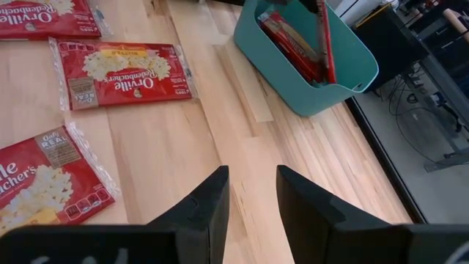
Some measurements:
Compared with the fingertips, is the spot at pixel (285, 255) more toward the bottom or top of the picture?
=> bottom
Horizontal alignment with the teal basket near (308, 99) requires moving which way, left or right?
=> right
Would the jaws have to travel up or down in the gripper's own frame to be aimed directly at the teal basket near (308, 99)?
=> down
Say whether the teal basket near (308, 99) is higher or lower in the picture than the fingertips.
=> higher
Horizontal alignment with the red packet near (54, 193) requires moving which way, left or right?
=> left
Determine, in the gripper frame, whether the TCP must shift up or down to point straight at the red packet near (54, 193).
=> down
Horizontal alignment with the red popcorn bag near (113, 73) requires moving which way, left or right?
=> left
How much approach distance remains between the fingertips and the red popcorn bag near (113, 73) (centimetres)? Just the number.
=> 23.0
